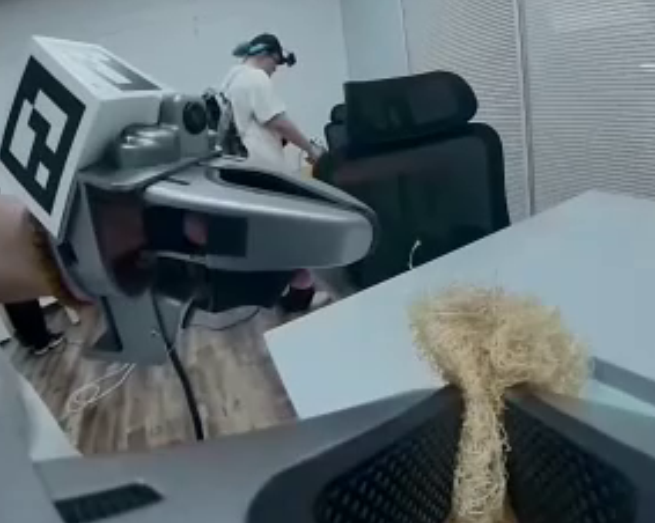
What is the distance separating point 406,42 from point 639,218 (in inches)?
84.53

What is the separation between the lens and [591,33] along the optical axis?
0.94 m

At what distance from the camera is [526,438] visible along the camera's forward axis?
7.9 cm

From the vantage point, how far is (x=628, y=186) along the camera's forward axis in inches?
40.22

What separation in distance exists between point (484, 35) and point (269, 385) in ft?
6.60

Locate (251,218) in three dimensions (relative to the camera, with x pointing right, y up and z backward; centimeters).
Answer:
(-3.1, 1.6, -14.8)

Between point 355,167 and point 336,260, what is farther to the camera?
point 355,167

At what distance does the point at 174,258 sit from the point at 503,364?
0.460 feet

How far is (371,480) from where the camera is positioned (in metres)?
0.07

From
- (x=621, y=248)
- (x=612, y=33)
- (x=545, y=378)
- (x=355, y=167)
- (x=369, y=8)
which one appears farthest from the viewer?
(x=369, y=8)

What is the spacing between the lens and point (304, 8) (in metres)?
2.90

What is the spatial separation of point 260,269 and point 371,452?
0.324 feet

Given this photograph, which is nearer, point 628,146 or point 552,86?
point 628,146

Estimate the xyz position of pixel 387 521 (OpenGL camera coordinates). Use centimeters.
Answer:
(0.9, -6.1, -7.5)

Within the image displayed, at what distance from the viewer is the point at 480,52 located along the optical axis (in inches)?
60.82

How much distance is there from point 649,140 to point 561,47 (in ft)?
1.91

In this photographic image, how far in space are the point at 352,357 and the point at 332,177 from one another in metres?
0.40

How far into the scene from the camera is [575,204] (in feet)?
2.32

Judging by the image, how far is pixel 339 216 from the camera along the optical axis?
5.83 inches

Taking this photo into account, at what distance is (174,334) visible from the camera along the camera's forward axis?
18.5 centimetres

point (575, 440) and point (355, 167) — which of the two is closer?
point (575, 440)

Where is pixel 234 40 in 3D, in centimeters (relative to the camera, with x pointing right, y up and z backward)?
(-93.2, 183.1, -290.1)

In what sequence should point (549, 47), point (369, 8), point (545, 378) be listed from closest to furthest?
point (545, 378), point (549, 47), point (369, 8)
